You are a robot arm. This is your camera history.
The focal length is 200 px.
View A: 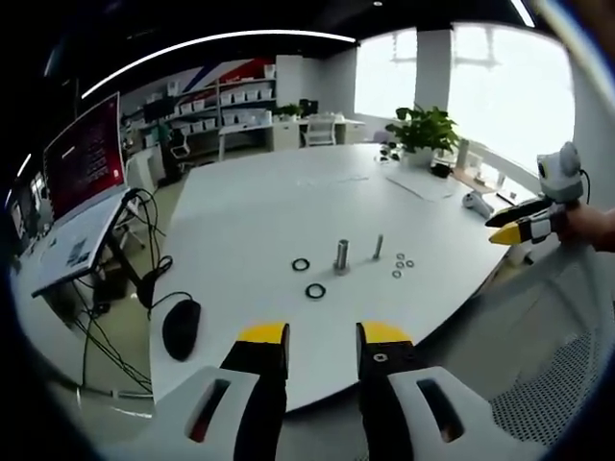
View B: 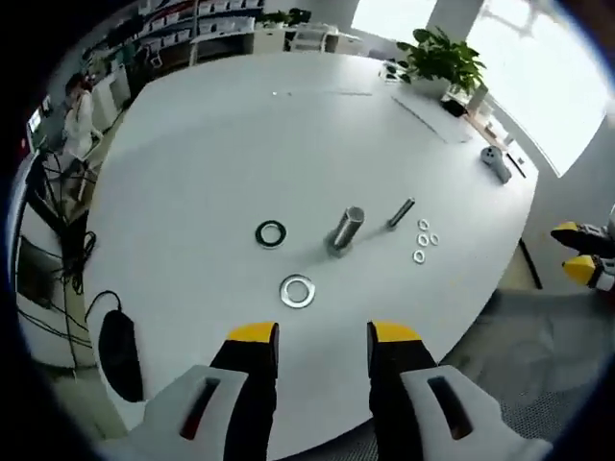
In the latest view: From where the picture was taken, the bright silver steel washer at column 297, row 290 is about twenty-two centimetres away.
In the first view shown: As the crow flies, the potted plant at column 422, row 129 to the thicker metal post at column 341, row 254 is ninety-three centimetres.
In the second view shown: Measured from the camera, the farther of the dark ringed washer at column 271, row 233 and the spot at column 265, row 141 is the spot at column 265, row 141.
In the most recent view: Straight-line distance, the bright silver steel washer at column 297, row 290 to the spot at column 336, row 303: five centimetres.
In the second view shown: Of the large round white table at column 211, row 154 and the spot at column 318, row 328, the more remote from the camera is the large round white table at column 211, row 154.
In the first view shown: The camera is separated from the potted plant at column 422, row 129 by eighty-eight centimetres.
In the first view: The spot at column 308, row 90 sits four hundred ninety-nine centimetres from the camera.
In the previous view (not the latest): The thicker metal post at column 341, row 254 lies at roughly thirty-six centimetres from the camera.
